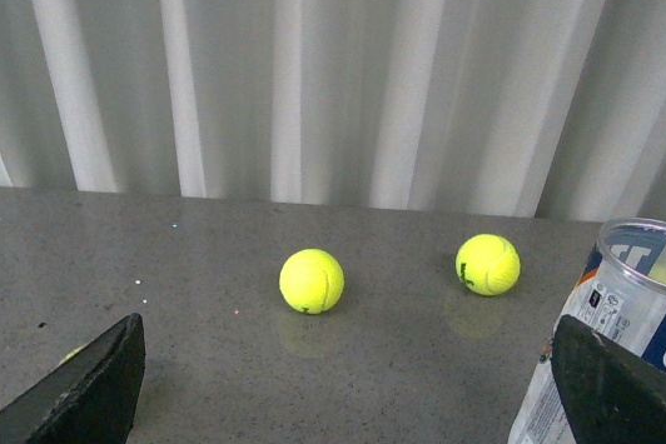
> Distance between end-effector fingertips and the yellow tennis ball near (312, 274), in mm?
about 408 mm
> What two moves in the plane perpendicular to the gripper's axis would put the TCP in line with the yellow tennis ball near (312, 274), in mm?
right: 5 mm and down: 223 mm
